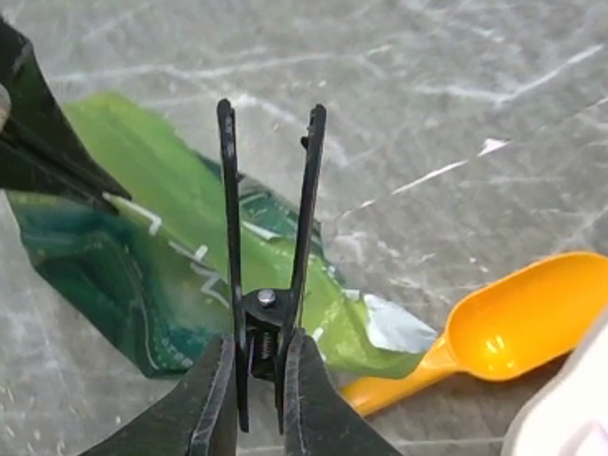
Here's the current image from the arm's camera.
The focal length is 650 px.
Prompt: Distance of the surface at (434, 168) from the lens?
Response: 0.486 meters

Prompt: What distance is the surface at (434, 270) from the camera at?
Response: 0.463 meters

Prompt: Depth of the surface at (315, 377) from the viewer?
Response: 0.113 meters

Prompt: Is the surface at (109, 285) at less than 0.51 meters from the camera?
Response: Yes

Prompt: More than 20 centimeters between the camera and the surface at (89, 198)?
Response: Yes

